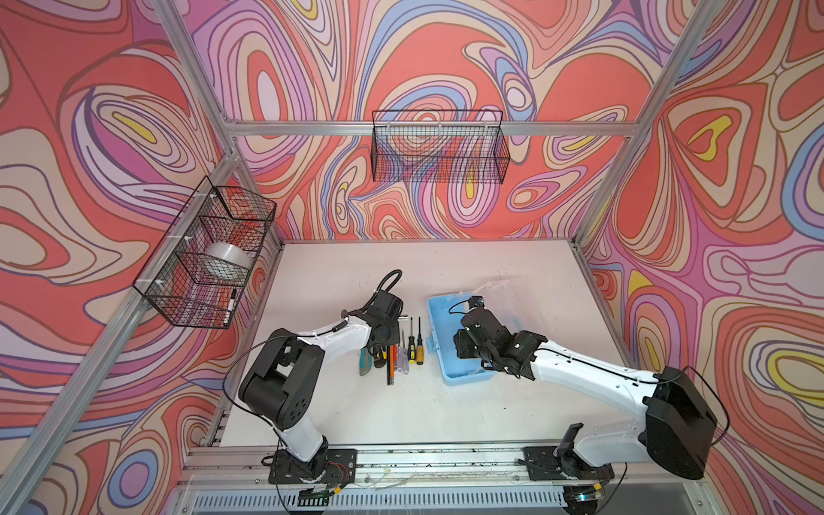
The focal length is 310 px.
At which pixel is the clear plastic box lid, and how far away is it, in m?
(505, 299), 0.958 m
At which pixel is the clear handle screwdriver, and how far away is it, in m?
(403, 355), 0.925 m
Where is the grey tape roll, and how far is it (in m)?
(222, 261), 0.707 m
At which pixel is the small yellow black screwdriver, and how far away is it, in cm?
(411, 339), 95.7 cm
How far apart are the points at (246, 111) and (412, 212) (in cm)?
60.1
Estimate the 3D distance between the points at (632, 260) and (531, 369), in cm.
64.5
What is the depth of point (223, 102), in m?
0.872
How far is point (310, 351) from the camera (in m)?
0.480
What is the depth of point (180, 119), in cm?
76.2
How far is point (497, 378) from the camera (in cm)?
89.3
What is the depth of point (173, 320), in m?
0.689
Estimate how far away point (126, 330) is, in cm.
58.4
